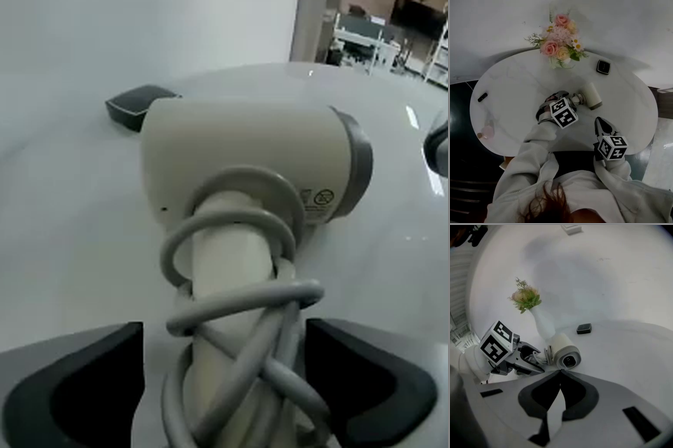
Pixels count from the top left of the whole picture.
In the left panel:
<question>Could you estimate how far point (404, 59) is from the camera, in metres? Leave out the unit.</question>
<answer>2.234</answer>
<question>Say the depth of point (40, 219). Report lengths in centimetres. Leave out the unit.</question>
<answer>14.2</answer>
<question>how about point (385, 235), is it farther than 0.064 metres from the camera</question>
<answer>yes</answer>
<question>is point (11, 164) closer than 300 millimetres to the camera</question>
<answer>yes</answer>
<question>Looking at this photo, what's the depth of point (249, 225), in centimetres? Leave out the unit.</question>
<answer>10.1</answer>
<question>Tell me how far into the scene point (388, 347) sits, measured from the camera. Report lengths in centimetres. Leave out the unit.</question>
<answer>6.9</answer>
